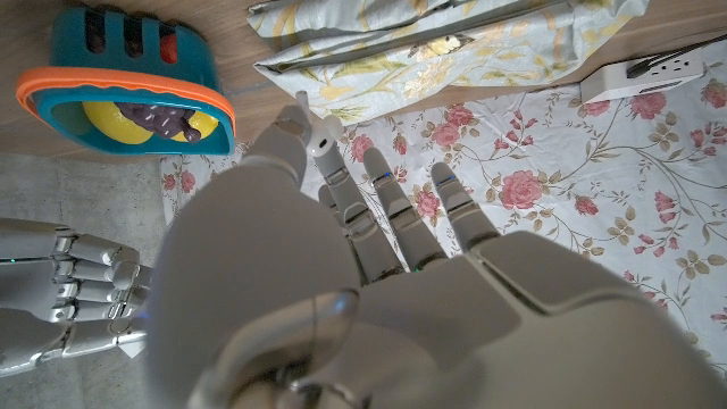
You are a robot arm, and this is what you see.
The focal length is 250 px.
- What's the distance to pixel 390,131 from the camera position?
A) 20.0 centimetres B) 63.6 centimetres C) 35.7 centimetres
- B
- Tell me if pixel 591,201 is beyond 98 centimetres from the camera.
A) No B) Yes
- A
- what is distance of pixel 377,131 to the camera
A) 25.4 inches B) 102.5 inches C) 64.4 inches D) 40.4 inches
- A
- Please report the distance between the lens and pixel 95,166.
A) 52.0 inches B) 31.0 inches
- B
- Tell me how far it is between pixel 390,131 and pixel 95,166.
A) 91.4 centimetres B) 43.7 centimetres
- A
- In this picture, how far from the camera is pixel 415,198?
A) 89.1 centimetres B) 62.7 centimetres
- B
